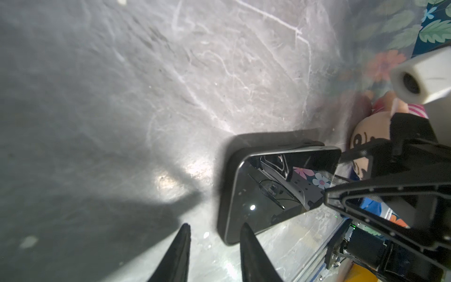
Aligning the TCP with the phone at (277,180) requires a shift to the right.
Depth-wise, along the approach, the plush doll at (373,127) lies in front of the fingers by 14.6 centimetres.
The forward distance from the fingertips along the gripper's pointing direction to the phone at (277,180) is 4.1 centimetres.
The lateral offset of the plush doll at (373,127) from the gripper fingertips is 22.8 centimetres right.
